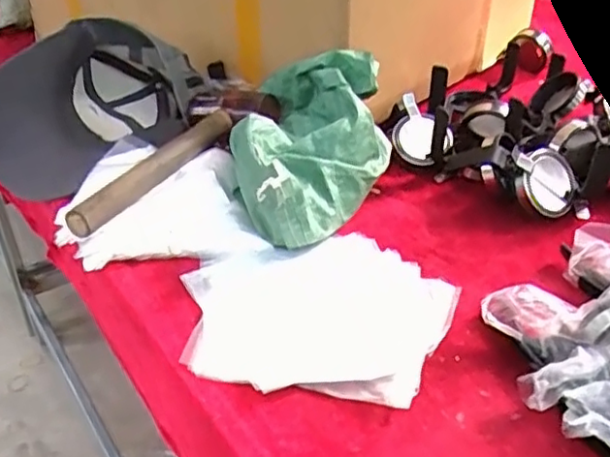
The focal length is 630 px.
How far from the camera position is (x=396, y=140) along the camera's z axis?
747 mm

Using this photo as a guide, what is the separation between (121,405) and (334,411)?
1002mm

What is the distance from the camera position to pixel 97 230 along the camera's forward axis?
584mm

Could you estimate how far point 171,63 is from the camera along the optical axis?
77.4 cm

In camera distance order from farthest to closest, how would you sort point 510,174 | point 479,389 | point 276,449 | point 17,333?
point 17,333 → point 510,174 → point 479,389 → point 276,449

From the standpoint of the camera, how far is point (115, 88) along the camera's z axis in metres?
0.815

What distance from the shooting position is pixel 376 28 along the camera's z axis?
749 mm

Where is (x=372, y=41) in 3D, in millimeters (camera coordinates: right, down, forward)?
(80, -222, 750)

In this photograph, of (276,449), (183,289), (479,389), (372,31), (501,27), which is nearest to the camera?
(276,449)

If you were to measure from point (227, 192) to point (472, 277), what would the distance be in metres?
0.249

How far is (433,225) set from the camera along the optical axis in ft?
2.151

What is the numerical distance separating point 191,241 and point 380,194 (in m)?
0.229

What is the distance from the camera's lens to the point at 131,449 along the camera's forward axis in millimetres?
1293

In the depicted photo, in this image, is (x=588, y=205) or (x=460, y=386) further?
(x=588, y=205)

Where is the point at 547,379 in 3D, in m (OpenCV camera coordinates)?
(0.166, 0.103, 0.433)

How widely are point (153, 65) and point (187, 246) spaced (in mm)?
323

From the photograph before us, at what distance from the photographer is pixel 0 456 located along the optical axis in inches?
48.44

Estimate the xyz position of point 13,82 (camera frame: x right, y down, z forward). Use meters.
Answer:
(-0.364, -0.182, 0.790)

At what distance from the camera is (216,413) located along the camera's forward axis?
17.53 inches

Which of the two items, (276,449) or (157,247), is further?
(157,247)

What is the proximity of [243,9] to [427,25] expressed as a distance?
23.9 centimetres

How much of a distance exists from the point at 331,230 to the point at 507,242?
0.577 feet

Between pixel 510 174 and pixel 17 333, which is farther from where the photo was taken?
pixel 17 333
